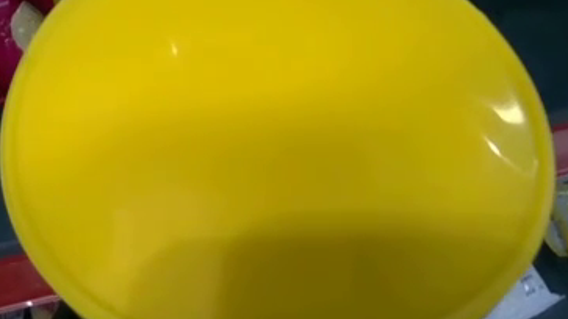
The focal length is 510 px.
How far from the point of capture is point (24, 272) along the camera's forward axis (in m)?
0.30

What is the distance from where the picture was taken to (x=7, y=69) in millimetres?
405

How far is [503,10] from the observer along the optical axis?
50.0 centimetres

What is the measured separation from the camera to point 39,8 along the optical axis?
0.44 m

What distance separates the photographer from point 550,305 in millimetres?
739
